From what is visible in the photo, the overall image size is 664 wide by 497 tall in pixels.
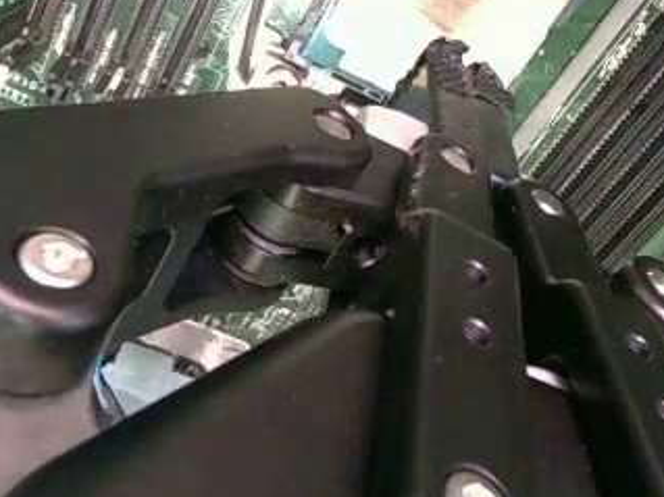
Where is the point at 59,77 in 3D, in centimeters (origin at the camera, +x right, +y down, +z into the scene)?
(-6.1, -3.8, 18.6)

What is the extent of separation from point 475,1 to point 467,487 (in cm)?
12.7

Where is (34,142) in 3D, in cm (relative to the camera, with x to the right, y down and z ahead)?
(-2.9, -1.0, 8.1)

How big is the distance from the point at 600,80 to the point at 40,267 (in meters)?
0.151

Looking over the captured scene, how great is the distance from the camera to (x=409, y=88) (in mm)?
156

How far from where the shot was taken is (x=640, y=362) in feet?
0.298

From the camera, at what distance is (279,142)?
0.103 meters

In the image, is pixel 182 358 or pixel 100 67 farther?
pixel 182 358

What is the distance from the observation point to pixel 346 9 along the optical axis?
173 millimetres

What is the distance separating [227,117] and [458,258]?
0.110 ft

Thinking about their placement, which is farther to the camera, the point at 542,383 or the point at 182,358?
the point at 182,358

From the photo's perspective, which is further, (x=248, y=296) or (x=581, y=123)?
(x=581, y=123)

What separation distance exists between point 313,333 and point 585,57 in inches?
5.00

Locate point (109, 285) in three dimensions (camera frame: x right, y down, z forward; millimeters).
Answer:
(-19, 3, 72)

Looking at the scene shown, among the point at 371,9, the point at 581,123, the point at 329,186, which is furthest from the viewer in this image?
the point at 581,123

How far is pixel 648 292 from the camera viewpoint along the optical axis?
0.373ft

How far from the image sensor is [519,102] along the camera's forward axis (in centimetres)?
19.1

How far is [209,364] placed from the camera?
10.20 inches

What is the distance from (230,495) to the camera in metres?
0.064

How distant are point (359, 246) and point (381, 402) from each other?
1.65 inches

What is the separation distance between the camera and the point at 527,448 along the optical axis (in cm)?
7.2

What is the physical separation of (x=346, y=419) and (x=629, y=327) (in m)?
0.041

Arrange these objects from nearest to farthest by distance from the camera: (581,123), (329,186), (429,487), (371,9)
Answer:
1. (429,487)
2. (329,186)
3. (371,9)
4. (581,123)
